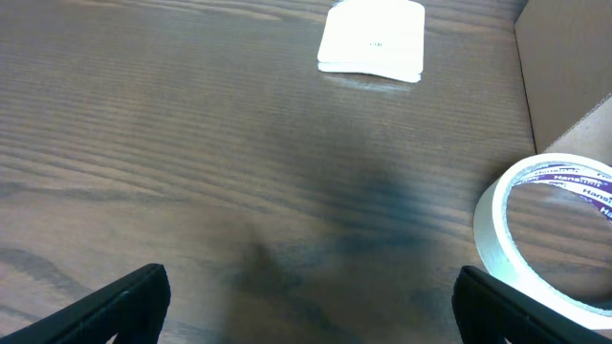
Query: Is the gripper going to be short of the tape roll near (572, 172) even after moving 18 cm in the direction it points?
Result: No
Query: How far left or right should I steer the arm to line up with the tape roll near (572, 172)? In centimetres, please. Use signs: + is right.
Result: 15.3
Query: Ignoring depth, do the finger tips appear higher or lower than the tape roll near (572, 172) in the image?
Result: Lower
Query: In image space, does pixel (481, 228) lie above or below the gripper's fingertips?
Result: Above
